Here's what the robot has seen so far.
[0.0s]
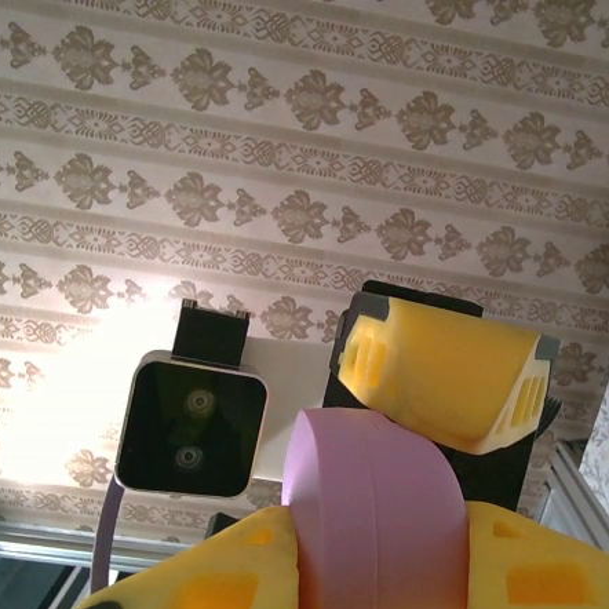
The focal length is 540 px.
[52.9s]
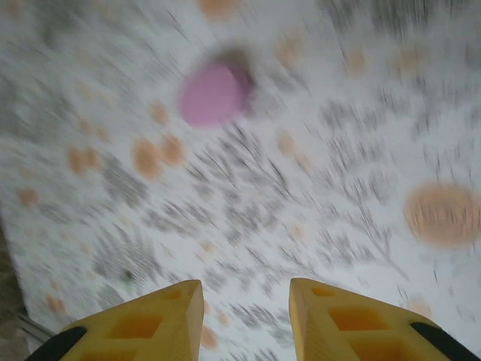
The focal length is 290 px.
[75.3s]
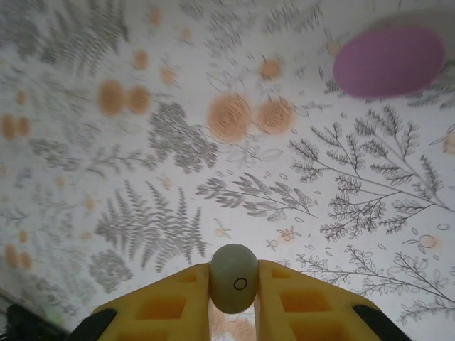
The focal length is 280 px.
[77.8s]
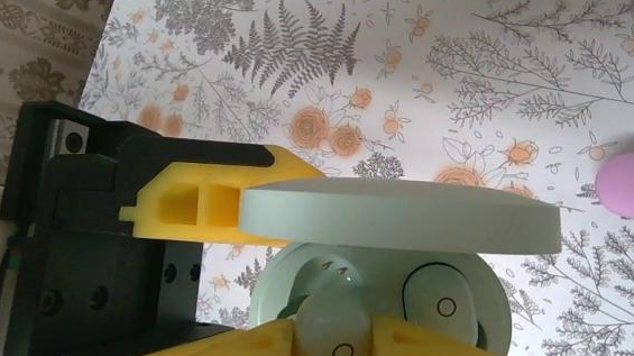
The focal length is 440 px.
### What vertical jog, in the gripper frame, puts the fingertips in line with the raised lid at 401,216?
Target offset 3.9 cm up.

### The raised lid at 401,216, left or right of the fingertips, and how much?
Something like 1.0 cm right.

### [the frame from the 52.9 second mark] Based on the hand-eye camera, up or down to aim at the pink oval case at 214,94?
Should be up.

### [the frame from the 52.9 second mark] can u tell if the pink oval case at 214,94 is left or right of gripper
Confirmed: left.

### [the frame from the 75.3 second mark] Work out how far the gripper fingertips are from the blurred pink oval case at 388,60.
My estimate: 15.5 cm.

